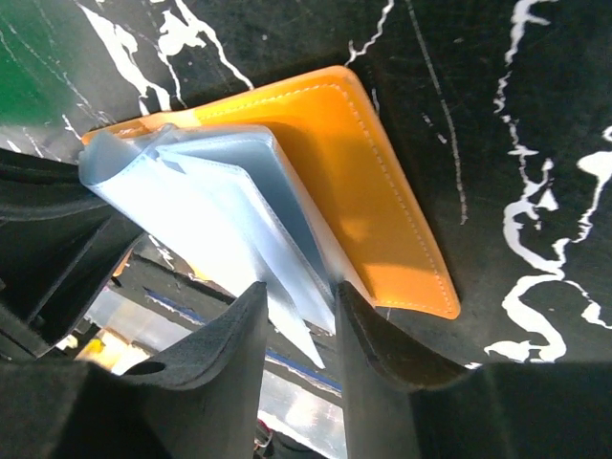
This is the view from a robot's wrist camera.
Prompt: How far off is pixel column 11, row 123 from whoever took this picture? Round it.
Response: around 24 centimeters

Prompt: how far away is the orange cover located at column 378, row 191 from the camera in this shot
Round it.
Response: around 12 centimeters

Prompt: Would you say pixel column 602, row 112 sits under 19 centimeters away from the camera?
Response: yes

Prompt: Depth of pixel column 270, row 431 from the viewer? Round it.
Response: around 92 centimeters

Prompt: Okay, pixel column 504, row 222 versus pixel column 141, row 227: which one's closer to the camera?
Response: pixel column 504, row 222

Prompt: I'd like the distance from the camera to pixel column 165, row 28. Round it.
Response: around 12 centimeters

